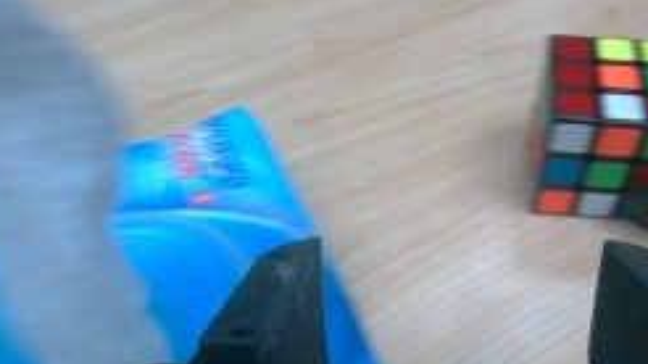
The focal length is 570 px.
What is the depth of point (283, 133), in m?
0.300
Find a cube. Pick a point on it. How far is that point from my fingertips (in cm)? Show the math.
Where the fingertips would meet: pixel (460, 299), depth ~ 11.2 cm
Cube: pixel (615, 117), depth ~ 21.7 cm
Forward = object depth - fingertip depth = 21.7 - 11.2 = 10.5 cm
Right of the fingertips ~ 6.9 cm
Down from the fingertips ~ -6.3 cm
Straight-line distance = sqrt(forward**2 + right**2 + down**2) = sqrt(10.5**2 + 6.9**2 + (-6.3)**2) = 14.1 cm
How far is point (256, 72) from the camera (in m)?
0.330
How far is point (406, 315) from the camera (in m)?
0.236
